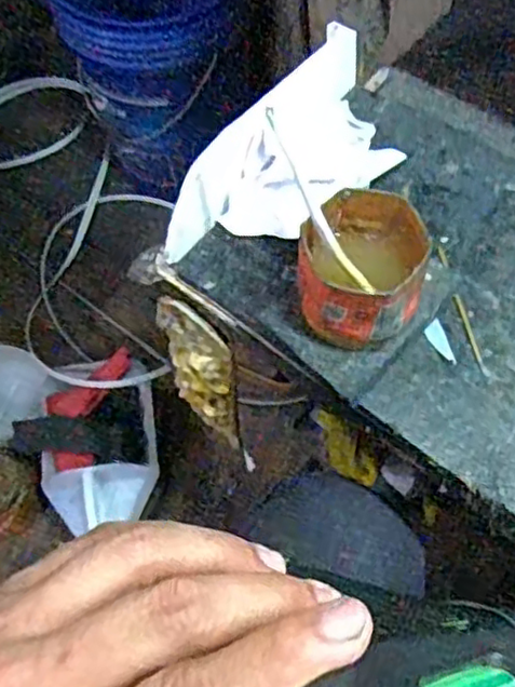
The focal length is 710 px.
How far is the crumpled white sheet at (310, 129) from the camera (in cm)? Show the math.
Edges: (355, 66), (164, 257)
Actual span ~ 20.8 cm
Span in pixels = sqrt((355 - 164)**2 + (257 - 66)**2) = 270 px
Distance from the camera = focal length * actual span / span in pixels = 710 * 20.8 / 270 = 54.7 cm
